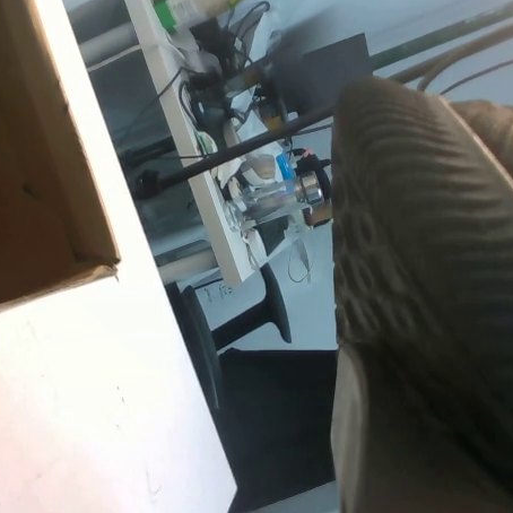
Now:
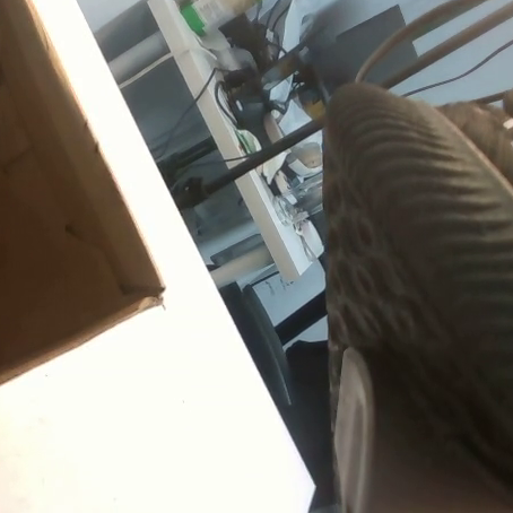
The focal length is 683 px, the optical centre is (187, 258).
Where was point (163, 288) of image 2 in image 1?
[118, 260]
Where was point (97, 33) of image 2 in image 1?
[70, 13]
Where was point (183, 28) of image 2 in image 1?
[154, 23]
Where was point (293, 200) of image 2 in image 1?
[243, 207]
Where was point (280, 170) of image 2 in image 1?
[234, 176]
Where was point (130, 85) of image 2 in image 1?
[96, 71]
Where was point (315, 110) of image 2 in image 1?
[273, 123]
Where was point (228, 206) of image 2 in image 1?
[177, 209]
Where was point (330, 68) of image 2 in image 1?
[292, 85]
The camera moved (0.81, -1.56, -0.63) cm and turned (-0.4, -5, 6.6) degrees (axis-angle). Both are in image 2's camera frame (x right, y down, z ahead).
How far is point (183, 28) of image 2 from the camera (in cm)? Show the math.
Match in image 1: (154, 23)
Lens distortion: small
With the camera's turn undone = (154, 23) rotated by (0.4, 5, -6.6) degrees = (186, 20)
Parallax in y = 20 − 28 = -8 px, too small to triangulate
Estimated depth ≈ 137.3 cm
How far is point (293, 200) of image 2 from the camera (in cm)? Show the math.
Match in image 1: (243, 207)
Lens distortion: small
With the camera's turn undone = (243, 207) rotated by (0.4, 5, -6.6) degrees = (297, 192)
Parallax in y = 192 − 200 = -8 px, too small to triangulate
Estimated depth ≈ 140.8 cm
